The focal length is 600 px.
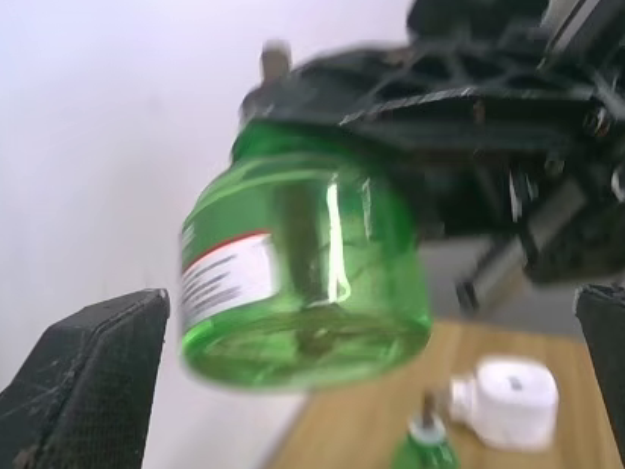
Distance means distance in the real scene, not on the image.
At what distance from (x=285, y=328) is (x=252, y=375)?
1.6 centimetres

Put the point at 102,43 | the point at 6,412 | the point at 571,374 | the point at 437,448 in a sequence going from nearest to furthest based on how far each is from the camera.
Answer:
the point at 6,412, the point at 102,43, the point at 437,448, the point at 571,374

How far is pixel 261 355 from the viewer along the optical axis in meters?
0.104

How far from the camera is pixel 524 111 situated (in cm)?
11.4

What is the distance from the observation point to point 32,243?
7.90 inches

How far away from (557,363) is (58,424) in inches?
19.74

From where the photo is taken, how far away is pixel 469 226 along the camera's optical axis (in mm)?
139

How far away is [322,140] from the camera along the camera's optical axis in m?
0.106

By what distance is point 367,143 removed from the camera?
0.106 meters

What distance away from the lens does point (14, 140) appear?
0.191 m

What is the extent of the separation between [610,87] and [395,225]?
5.9cm

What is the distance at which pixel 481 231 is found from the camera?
0.462ft

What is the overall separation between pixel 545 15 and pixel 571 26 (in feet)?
0.101

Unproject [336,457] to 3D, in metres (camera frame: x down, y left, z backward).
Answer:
(0.153, -0.016, -0.406)

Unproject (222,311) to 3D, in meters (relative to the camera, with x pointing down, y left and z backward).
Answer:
(0.012, 0.014, -0.095)

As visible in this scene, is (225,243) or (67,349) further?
(225,243)

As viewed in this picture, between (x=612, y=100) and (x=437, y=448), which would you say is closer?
(x=612, y=100)

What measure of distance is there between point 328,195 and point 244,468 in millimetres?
310

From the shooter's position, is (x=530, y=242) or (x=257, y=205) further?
(x=530, y=242)

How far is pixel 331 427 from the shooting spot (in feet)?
1.429

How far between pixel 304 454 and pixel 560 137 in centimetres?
34.2

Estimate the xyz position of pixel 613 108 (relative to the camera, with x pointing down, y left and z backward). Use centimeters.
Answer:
(-2.5, -6.0, -11.8)

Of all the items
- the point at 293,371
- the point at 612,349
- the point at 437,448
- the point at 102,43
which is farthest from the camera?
the point at 437,448
